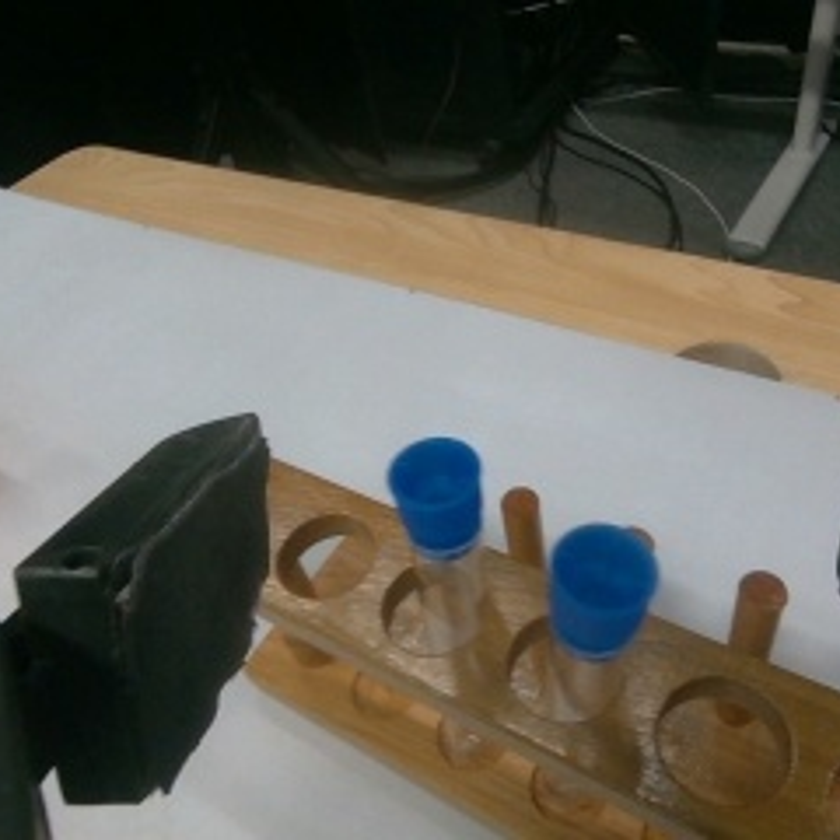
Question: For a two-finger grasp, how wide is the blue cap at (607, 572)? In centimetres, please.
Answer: About 1.5 cm

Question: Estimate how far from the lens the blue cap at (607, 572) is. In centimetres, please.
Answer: About 11.5 cm

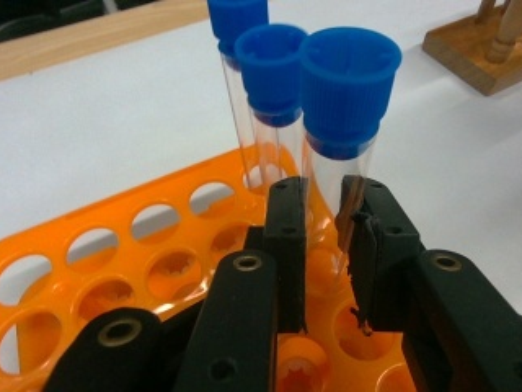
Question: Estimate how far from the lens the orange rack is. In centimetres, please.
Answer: About 12.3 cm

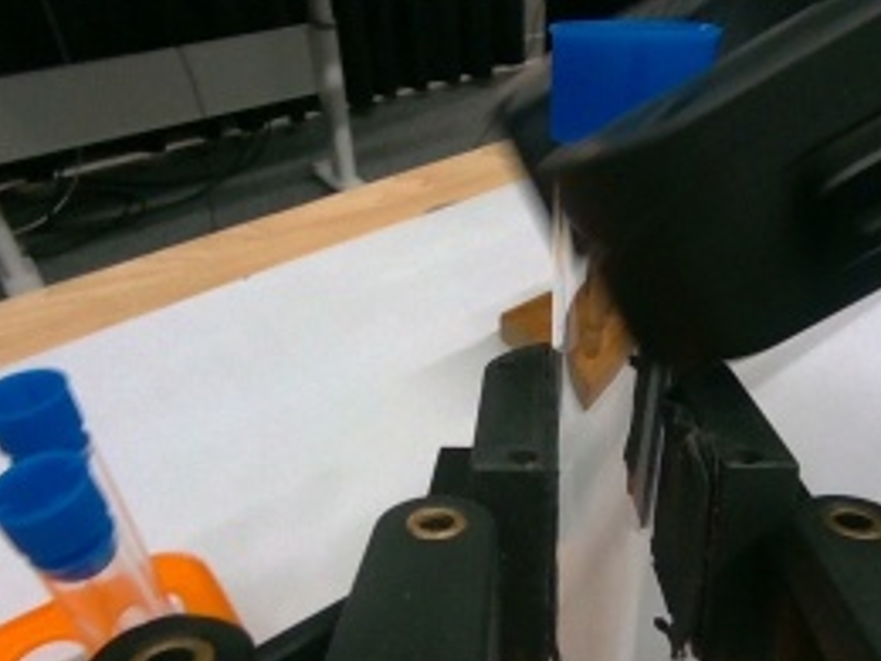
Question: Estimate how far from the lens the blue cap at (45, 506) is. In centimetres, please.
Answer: About 12.1 cm

